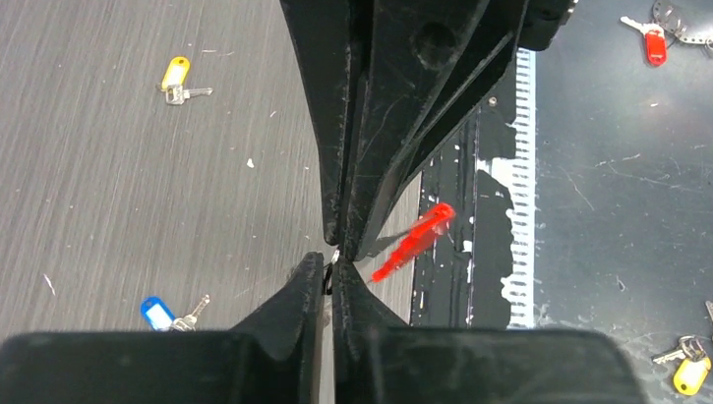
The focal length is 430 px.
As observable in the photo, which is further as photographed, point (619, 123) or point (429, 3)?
point (619, 123)

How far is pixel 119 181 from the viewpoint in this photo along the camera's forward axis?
0.45 metres

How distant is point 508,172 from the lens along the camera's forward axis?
0.49m

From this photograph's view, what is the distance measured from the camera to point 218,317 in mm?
422

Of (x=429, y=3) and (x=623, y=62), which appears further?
(x=623, y=62)

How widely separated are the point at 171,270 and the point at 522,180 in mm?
395

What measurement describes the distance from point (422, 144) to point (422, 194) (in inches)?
13.42

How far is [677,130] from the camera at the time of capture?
523 mm

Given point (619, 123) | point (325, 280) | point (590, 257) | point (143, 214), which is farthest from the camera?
point (619, 123)

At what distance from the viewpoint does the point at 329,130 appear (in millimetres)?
108

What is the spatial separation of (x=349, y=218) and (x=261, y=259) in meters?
0.34

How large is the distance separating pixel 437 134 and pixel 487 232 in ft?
1.16

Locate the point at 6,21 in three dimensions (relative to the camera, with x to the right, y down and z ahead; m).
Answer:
(-0.423, -0.219, 0.489)

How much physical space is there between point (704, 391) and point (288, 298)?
52.8cm

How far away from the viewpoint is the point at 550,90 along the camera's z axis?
0.52 meters

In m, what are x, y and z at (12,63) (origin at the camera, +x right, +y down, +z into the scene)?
(-0.405, -0.163, 0.475)

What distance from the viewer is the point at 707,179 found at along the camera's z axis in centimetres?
50.8

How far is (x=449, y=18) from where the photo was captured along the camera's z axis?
0.07 meters

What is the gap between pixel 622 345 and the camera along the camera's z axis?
448mm

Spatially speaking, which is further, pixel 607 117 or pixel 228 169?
pixel 607 117

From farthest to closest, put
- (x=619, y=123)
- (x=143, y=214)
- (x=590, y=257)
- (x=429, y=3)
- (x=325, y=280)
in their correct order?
(x=619, y=123) > (x=590, y=257) > (x=143, y=214) > (x=325, y=280) > (x=429, y=3)

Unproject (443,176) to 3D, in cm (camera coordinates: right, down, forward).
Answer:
(9.6, -2.8, 48.3)

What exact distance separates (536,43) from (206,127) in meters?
0.42
